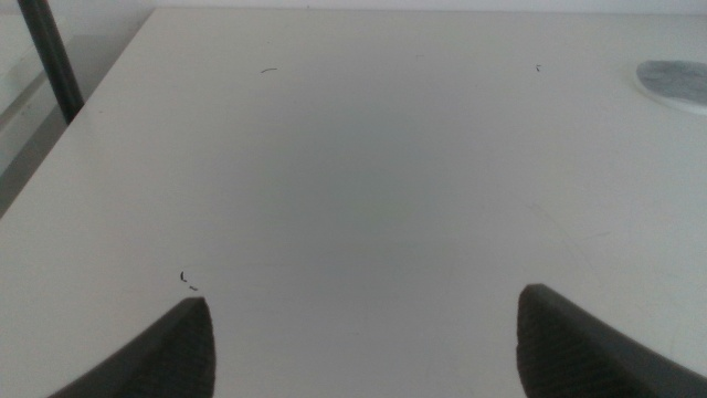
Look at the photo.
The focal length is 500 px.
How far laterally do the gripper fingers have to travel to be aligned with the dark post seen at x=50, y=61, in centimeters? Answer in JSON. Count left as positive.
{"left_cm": 23.1}

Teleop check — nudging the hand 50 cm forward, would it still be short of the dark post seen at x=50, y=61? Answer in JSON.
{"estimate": false}

